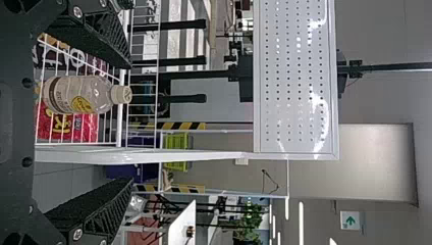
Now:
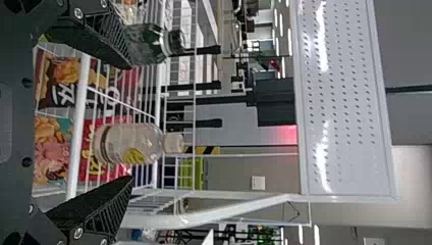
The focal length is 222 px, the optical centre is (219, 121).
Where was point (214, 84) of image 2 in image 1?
[199, 59]
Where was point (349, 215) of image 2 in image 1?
[326, 189]
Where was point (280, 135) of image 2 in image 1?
hidden
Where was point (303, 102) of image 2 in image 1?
[260, 67]
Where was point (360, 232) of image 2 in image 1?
[338, 206]
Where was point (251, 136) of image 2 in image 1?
[234, 111]
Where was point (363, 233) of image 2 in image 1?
[340, 206]
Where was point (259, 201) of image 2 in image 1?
[206, 153]
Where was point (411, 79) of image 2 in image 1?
[395, 59]
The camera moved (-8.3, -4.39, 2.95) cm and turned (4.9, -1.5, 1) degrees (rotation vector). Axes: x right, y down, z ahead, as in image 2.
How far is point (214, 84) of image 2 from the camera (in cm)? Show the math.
Match in image 1: (199, 59)
Lens distortion: small
With the camera's turn undone = (199, 59) rotated by (-4.9, 1.5, -1) degrees = (204, 79)
Shift in x = 204 - 214 = -10 px
Pixels from centre = 204 - 219 = -15 px
Depth = (focal length · move right - pixels from centre · move ahead) / shift = (222 · (-8.3) - (-15) · 2.95) / (-10) = (-1842.6 - (-44.25)) / (-10) = -1798.35 / (-10) = 179.8 cm
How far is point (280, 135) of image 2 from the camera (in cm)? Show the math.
Match in image 1: hidden, so can't triangulate
Depth by eye ≈ 215.1 cm
